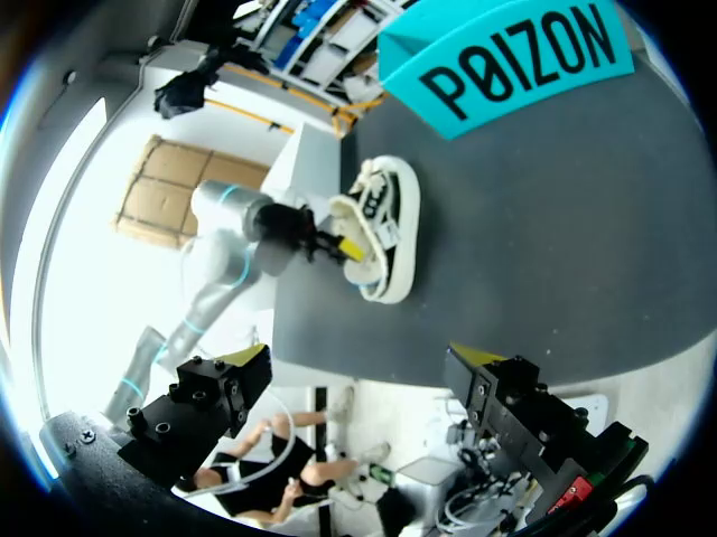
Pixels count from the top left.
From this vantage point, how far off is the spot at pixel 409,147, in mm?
413 millimetres

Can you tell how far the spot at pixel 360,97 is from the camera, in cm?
210.6 centimetres

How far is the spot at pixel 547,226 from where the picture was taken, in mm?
195 millimetres

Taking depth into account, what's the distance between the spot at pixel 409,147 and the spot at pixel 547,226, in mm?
305 millimetres

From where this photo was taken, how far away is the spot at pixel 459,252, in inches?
11.3 inches

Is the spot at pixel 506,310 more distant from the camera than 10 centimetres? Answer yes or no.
yes

